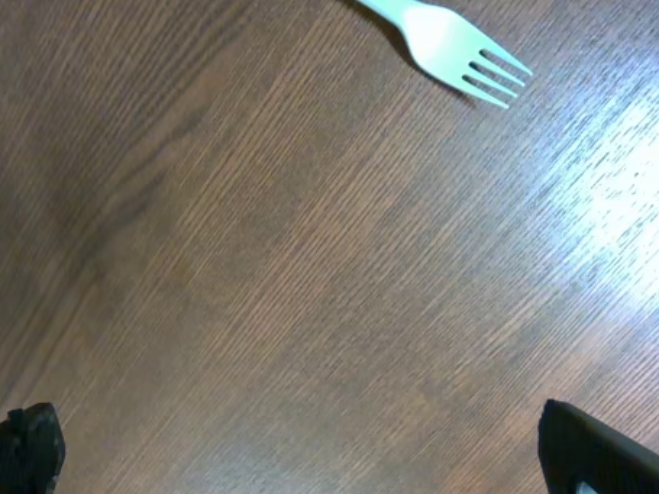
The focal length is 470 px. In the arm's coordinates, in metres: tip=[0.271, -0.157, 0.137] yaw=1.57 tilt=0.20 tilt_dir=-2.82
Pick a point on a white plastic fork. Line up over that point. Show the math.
White plastic fork: pixel (448, 44)
Spot straight below the gripper: (308, 258)
Error right in the image ~ 0.060 m
Error up in the image ~ 0.099 m
Image right, in the arm's axes = (cos(yaw), sin(yaw)) = (cos(1.57), sin(1.57)) = (0.001, 1.000)
Image up, in the arm's axes = (-sin(yaw), cos(yaw)) = (-1.000, 0.001)
Move = error right * image right + error up * image up = 0.060 * (0.001, 1.000) + 0.099 * (-1.000, 0.001) = (-0.099, 0.060) m
Goal = tip + move = (0.271, -0.157) + (-0.099, 0.060) = (0.172, -0.097) m
Length of the move = sqrt((-0.099)**2 + 0.060**2) = 0.116 m
Already lined up (within 0.02 m)? 0.116 >= 0.02, so no
